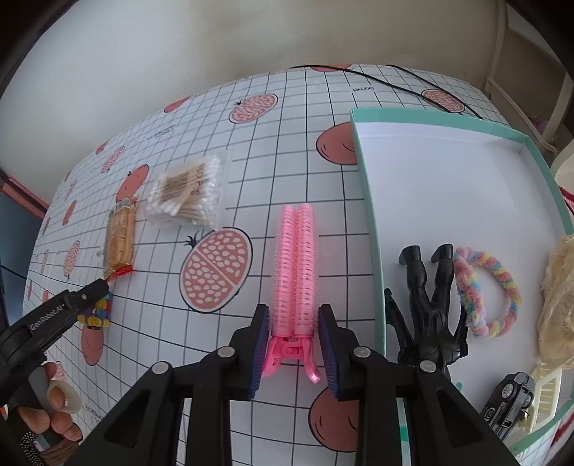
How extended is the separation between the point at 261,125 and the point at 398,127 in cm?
14.8

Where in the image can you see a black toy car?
(509, 402)

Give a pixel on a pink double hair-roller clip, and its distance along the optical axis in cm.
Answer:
(296, 262), 13.0 cm

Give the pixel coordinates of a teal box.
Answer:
(370,215)

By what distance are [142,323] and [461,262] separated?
0.25 meters

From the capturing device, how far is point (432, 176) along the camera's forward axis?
0.487ft

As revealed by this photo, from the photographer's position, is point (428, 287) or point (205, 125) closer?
point (428, 287)

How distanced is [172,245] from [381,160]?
0.660 feet

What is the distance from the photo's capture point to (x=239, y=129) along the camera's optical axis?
0.23m

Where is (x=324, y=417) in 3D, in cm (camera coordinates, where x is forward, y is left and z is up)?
(11.1, -2.1, -10.4)

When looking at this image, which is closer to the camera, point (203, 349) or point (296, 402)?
point (296, 402)

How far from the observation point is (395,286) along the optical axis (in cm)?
12.9

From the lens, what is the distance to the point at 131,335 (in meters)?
0.16

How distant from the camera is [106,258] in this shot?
0.564 ft

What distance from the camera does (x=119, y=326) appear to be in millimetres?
166

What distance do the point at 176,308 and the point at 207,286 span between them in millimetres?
35

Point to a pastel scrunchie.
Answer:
(488, 290)

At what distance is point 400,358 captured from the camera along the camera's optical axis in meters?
0.10

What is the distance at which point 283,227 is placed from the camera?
0.14 m

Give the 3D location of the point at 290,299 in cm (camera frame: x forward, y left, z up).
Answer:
(12.0, 0.1, -2.6)
